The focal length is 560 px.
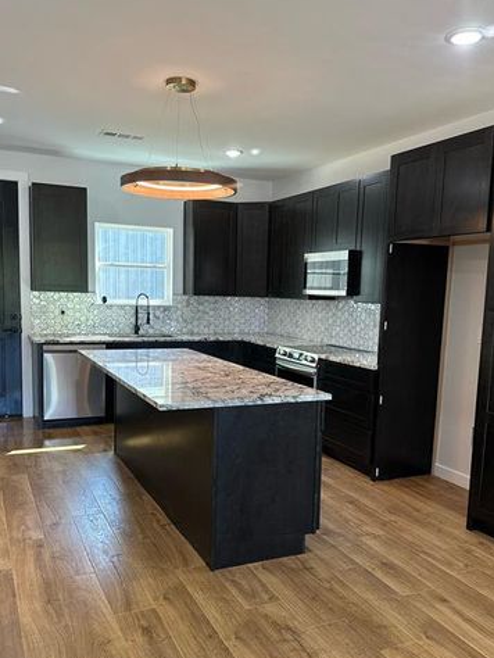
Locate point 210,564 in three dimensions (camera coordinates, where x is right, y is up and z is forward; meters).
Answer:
(-0.19, -1.24, 2.88)

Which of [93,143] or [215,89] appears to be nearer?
[215,89]

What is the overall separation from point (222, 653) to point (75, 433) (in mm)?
3601

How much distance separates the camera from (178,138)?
16.5 ft

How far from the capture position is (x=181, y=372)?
11.6ft

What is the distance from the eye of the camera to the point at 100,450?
16.2 ft

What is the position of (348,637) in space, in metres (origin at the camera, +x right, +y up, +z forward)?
(0.44, -1.34, 2.36)

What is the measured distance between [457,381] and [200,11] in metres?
3.19

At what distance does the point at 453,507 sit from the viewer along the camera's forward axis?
12.8 ft

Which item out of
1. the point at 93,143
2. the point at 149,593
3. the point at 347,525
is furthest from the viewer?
the point at 93,143

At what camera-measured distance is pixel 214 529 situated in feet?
9.36

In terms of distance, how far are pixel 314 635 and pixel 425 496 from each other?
2.04 meters

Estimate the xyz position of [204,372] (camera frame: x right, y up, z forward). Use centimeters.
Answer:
(-27, -28, 355)

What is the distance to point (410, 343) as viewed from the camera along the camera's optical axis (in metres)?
4.41

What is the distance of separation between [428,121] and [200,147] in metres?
2.07

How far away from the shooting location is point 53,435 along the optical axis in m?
5.34

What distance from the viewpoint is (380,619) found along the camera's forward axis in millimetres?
2503

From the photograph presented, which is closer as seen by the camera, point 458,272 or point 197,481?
point 197,481

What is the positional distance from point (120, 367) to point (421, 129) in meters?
3.05

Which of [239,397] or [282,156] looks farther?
[282,156]

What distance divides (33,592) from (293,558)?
1.36 m

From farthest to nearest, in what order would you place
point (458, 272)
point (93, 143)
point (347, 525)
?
point (93, 143) → point (458, 272) → point (347, 525)

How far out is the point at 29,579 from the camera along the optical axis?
2.71 metres
